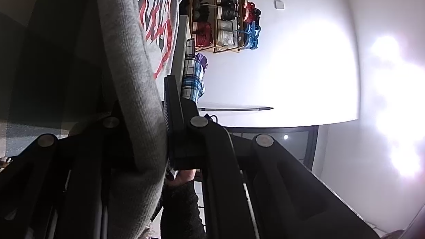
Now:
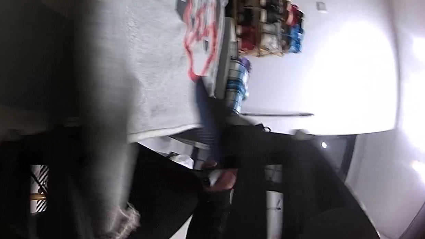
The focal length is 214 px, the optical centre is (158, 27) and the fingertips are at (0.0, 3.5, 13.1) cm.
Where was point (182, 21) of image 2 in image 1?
[139, 20]
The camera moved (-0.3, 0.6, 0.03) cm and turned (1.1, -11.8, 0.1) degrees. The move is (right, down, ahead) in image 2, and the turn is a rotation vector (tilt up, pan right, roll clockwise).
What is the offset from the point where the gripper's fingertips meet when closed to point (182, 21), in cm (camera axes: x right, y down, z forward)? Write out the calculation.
In image 1: (139, 20)
Lens distortion: small
Without the rotation = (139, 20) rotated by (-1.1, 11.8, -0.1) degrees = (183, 24)
Shift in y = 24 - 21 = 3 px, too small to triangulate
Estimated depth: about 33.1 cm
Right of the camera = (x - centre x) * depth / focal length = (182 - 158) * 33.1 / 214 = 3.7 cm
Down from the camera = (y - centre y) * depth / focal length = (21 - 27) * 33.1 / 214 = -0.9 cm
Offset = (right, down, depth) - fingertips = (3.7, -0.9, 33.1) - (0.0, 3.5, 13.1) = (3.7, -4.4, 20.0) cm
Between the fingers? no
